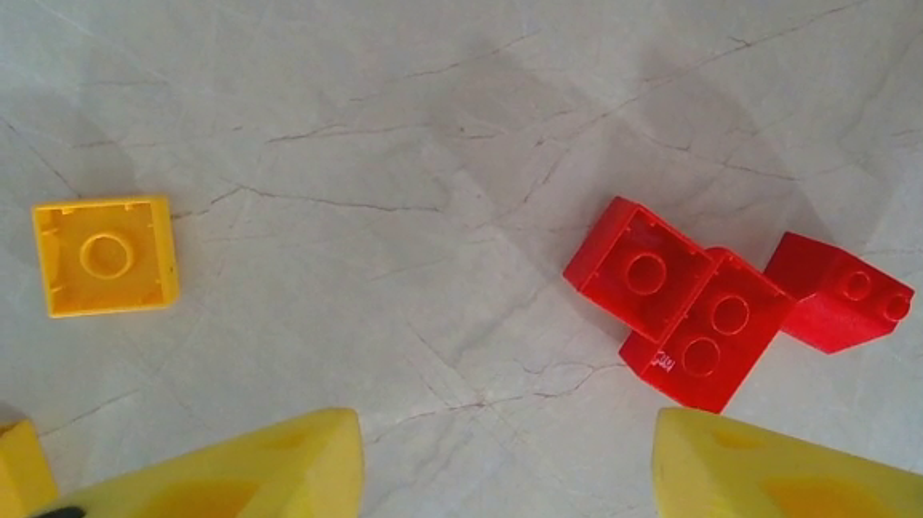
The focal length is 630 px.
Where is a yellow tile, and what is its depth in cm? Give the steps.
Position in the image: (104, 248)
Edge pixels: (101, 201), (112, 311)
Apparent size = sqrt((112 - 101)^2 + (311 - 201)^2) = 111 px
Real size ≈ 3.1 cm
Depth = focal length * real size / apparent size = 630 * 3.1 / 111 = 17.6 cm
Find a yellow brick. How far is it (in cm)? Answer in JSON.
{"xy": [26, 480], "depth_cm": 18.2}
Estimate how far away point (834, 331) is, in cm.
20.3
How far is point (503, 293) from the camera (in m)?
0.205
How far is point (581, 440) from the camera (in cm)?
21.7
